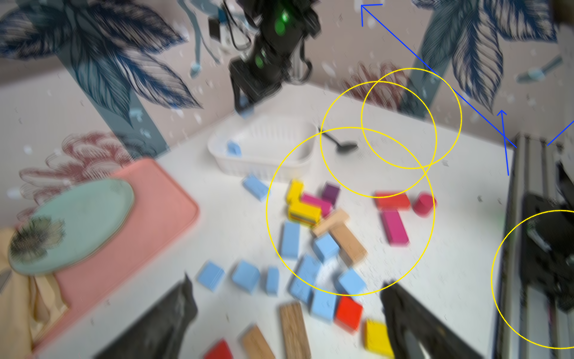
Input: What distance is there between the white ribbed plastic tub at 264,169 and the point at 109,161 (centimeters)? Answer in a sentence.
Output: The white ribbed plastic tub at 264,169 and the point at 109,161 sit about 37.8cm from each other.
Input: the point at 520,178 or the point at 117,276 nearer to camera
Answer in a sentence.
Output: The point at 520,178 and the point at 117,276 differ in depth, and the closer of them is the point at 117,276.
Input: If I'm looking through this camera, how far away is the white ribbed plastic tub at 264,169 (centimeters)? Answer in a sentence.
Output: The scene depth at the white ribbed plastic tub at 264,169 is 44.1cm.
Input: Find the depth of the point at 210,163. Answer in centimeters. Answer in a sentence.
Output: From where the picture was taken, the point at 210,163 is about 50.8cm away.
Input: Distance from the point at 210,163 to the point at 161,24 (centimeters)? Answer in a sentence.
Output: From the point at 161,24 to the point at 210,163 it is 31.5cm.
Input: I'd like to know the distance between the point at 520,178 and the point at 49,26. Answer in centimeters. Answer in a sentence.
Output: Taking depth into account, the point at 520,178 and the point at 49,26 are 95.2cm apart.
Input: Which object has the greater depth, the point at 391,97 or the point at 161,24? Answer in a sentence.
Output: In terms of distance to the camera, between the point at 391,97 and the point at 161,24 the larger belongs to the point at 391,97.
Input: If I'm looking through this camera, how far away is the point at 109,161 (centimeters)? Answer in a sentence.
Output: The image puts the point at 109,161 at a depth of 48.3cm.
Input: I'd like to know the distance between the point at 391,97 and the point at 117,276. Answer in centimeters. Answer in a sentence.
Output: The distance of the point at 391,97 from the point at 117,276 is about 83.4cm.
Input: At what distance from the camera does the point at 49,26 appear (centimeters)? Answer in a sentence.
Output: From the look of it, the point at 49,26 is 34.5cm from the camera.
